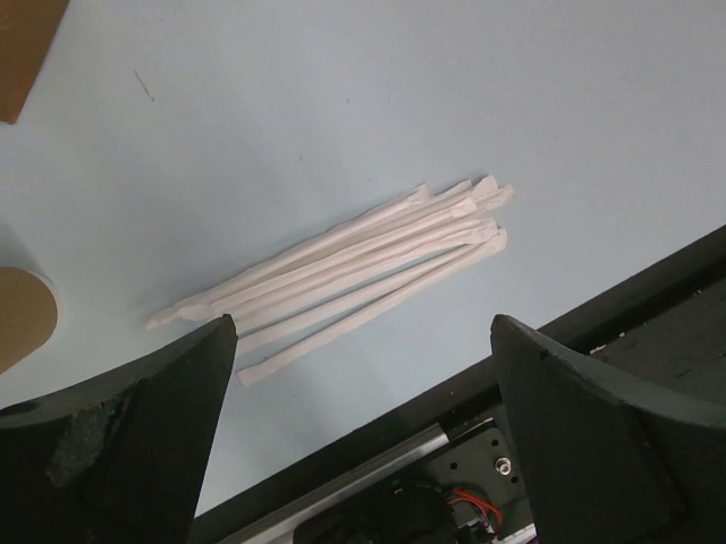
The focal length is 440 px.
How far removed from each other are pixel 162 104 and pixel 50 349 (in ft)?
0.675

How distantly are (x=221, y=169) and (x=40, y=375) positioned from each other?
0.213 meters

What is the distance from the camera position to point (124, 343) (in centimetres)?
34.3

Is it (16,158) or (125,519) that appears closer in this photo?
(125,519)

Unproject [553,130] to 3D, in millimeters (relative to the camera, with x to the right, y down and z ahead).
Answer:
(149, -116, 354)

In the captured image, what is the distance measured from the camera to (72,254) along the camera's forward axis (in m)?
0.331

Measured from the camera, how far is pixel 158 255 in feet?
1.105

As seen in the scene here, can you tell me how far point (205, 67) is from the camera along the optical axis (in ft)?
1.060

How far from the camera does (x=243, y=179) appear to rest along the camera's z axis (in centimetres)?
33.6

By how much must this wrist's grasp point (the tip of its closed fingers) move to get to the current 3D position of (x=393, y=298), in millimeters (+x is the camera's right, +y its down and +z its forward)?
(22, 1, 204)

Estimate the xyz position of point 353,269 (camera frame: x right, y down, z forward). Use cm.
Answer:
(-1.1, -0.5, 34.4)

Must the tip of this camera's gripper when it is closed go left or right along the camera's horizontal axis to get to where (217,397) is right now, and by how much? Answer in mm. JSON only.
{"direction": "left", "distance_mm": 43}

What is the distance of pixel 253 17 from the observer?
0.322 meters

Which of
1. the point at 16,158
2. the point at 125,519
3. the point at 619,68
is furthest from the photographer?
the point at 619,68

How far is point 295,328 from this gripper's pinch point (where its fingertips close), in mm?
210

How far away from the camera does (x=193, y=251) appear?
13.34 inches

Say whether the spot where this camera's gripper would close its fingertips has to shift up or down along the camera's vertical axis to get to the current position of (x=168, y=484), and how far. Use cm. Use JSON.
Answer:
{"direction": "down", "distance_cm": 3.0}

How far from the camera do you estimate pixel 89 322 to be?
0.338m

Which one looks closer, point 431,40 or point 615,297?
point 431,40

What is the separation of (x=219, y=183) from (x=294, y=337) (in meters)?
0.132

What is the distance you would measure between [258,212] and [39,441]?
290mm

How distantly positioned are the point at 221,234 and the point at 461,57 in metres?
0.229

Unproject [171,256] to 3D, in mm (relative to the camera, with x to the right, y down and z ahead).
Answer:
(-149, -14, 338)

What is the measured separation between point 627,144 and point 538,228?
0.101m

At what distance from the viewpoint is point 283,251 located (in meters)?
0.345

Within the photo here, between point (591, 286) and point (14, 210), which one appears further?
point (591, 286)

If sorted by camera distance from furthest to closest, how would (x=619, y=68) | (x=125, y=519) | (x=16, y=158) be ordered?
(x=619, y=68) → (x=16, y=158) → (x=125, y=519)
